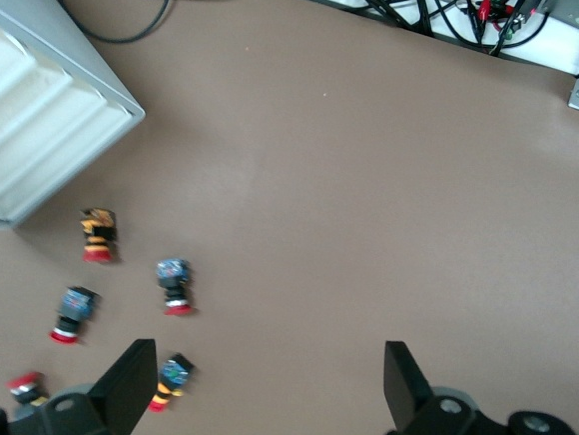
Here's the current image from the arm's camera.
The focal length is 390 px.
[request] Say which is nearer to the lens: point <280, 76> or point <12, 70>.
[reply] Point <12, 70>.
[request] How much distance separates the camera from point <139, 318>?
[reply] Approx. 22.8 inches.
[request] distance from camera to point <517, 253>?
[reply] Approx. 20.5 inches.
[request] How far away from the viewer does point <220, 16> sit?
[reply] Approx. 23.3 inches.
[request] At what distance from the camera does point <513, 56> appear?
[reply] Approx. 21.2 inches.
